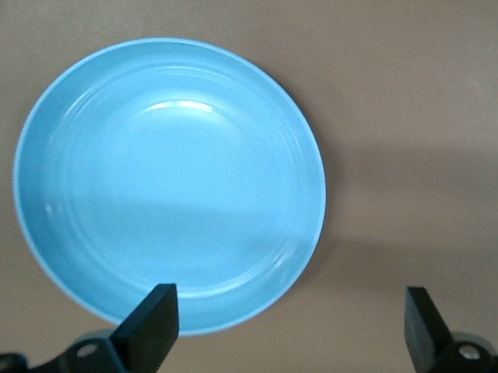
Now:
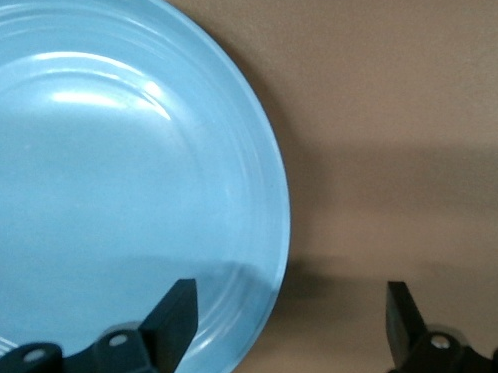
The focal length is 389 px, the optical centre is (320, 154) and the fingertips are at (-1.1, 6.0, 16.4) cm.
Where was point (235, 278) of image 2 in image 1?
[285, 236]
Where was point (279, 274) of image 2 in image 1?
[316, 235]
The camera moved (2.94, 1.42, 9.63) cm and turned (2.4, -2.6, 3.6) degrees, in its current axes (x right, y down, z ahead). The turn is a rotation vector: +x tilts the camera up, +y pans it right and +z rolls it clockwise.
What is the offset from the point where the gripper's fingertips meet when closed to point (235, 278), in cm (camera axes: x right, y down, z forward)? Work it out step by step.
In image 1: (285, 236)
Lens distortion: small
Without the rotation = (285, 236) rotated by (-2.4, 2.6, -3.6) degrees = (308, 254)
Shift in x = 308 - 235 = 73 px
Pixels from centre = 308 - 320 = -12 px
Depth = (focal length · move right - pixels from centre · move ahead) / shift = (389 · 2.94 - (-12) · 9.63) / 73 = (1143.66 - (-115.56)) / 73 = 1259.22 / 73 = 17.2 cm
Right of the camera = (x - centre x) · depth / focal length = (235 - 320) · 17.2 / 389 = -3.8 cm
Down from the camera = (y - centre y) · depth / focal length = (278 - 154) · 17.2 / 389 = 5.5 cm
Offset = (right, down, depth) - fingertips = (-3.8, 5.5, 17.2) - (-1.1, 6.0, 16.4) = (-2.7, -0.5, 0.8) cm
Would closing now pinch that exact spot? maybe
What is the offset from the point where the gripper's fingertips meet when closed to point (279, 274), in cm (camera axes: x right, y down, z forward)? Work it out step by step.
In image 1: (316, 235)
Lens distortion: small
Without the rotation = (316, 235) rotated by (-2.4, 2.6, -3.6) degrees = (339, 252)
Shift in x = 339 - 279 = 60 px
Pixels from centre = 339 - 320 = 19 px
Depth = (focal length · move right - pixels from centre · move ahead) / shift = (389 · 2.94 - 19 · 9.63) / 60 = (1143.66 - 182.97) / 60 = 960.69 / 60 = 16.0 cm
Right of the camera = (x - centre x) · depth / focal length = (279 - 320) · 16.0 / 389 = -1.7 cm
Down from the camera = (y - centre y) · depth / focal length = (274 - 154) · 16.0 / 389 = 4.9 cm
Offset = (right, down, depth) - fingertips = (-1.7, 4.9, 16.0) - (-1.1, 6.0, 16.4) = (-0.6, -1.1, -0.4) cm
Would closing now pinch that exact spot? maybe
